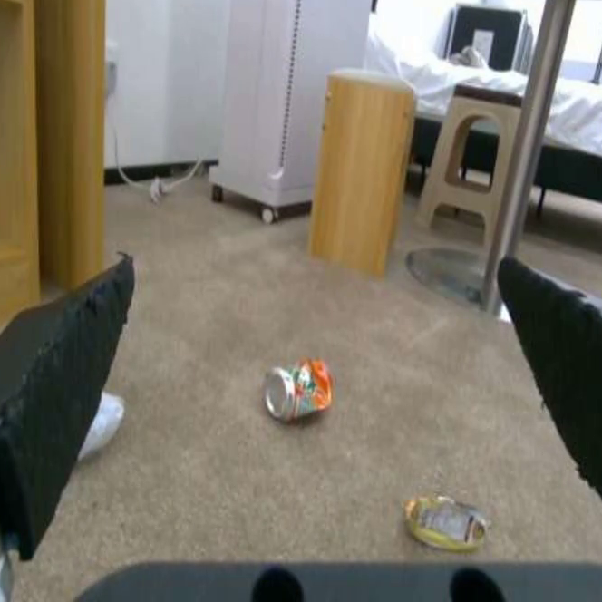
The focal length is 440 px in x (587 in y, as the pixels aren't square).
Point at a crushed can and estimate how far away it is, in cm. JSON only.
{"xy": [298, 390], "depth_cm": 61.6}
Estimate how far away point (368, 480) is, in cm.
56.0
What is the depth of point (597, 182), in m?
1.883
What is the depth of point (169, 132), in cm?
175.5
